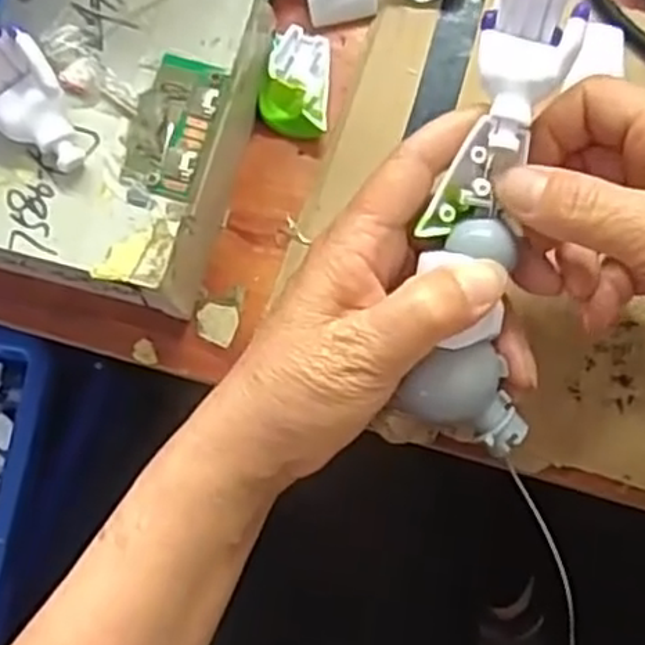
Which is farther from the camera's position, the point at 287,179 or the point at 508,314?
the point at 287,179

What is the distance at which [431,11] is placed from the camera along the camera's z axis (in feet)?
1.203

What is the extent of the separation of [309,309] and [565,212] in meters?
0.087

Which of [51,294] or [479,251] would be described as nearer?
[479,251]

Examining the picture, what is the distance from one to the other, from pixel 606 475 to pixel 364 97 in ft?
0.598

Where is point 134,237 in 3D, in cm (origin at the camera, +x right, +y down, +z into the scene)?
(-6.6, -3.0, 31.2)

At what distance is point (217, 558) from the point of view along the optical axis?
30.5cm

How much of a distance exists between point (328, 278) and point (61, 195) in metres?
0.106

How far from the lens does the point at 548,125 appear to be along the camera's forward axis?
0.955 ft

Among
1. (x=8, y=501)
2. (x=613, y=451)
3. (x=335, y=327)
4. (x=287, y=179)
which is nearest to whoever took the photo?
(x=335, y=327)

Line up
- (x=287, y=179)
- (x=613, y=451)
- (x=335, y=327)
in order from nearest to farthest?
1. (x=335, y=327)
2. (x=613, y=451)
3. (x=287, y=179)

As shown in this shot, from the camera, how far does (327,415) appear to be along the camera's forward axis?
0.925 feet

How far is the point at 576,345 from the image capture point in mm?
337

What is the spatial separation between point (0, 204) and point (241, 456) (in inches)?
4.98

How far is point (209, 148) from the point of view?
32.1 centimetres

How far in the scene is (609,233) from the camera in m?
0.253

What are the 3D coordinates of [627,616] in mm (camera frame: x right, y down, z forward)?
(154, 148, 428)

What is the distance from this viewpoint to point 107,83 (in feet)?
1.060

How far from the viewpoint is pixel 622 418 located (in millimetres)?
334

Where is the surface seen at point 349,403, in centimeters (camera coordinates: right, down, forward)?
(0.9, 2.6, 27.7)

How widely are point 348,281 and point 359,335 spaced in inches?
0.82

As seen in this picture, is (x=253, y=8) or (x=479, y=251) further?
(x=253, y=8)

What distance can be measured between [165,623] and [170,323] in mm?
119
